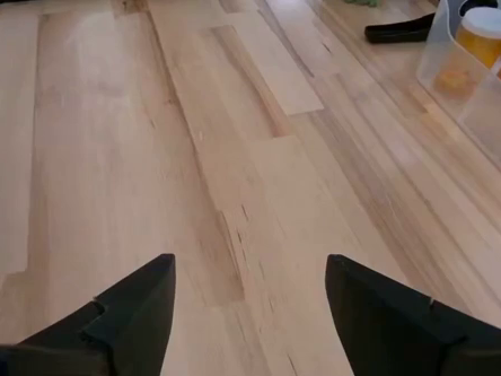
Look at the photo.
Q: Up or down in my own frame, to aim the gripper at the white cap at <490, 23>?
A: up
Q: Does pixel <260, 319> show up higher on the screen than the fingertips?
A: no
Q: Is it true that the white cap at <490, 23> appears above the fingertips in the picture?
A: yes
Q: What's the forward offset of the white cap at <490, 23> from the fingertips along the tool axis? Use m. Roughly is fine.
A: 0.26
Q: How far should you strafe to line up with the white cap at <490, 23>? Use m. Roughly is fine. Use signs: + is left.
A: -0.22
